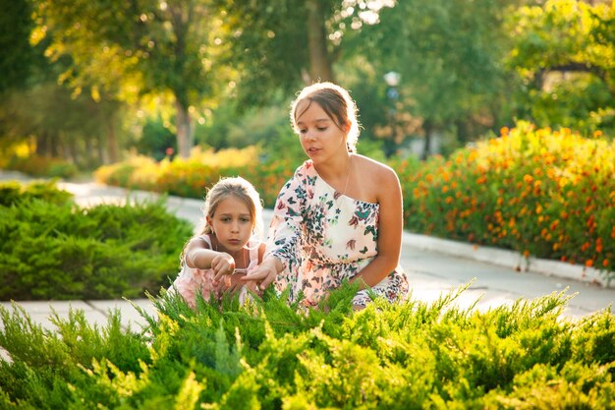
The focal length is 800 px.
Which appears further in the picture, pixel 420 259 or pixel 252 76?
pixel 252 76

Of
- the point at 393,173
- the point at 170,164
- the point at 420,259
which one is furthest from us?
the point at 170,164

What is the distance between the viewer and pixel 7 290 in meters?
7.03

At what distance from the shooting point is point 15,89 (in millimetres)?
45125

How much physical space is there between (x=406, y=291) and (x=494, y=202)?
6.30 meters

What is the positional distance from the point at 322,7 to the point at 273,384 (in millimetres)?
21801

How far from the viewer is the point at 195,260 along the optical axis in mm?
4141

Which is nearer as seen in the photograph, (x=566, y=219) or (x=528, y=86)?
(x=566, y=219)

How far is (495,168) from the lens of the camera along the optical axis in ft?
37.0

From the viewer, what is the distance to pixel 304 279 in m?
4.83

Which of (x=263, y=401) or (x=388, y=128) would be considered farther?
(x=388, y=128)

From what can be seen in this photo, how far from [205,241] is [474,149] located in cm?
916

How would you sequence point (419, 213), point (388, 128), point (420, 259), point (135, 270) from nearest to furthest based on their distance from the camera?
1. point (135, 270)
2. point (420, 259)
3. point (419, 213)
4. point (388, 128)

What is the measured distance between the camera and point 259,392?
2785mm

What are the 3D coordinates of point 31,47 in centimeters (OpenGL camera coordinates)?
(-1247, 711, -3638)

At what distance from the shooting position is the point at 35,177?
5462 cm

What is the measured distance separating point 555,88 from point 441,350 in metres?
14.2

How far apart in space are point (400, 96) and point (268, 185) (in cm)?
2933

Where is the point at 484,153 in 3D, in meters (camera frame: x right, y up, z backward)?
(2.68, 0.77, -12.16)

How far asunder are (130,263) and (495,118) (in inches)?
1465

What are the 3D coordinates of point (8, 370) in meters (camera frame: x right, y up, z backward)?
(-1.31, -0.72, -3.51)

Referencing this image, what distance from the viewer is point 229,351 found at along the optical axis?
10.6ft

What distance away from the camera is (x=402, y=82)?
41812 mm
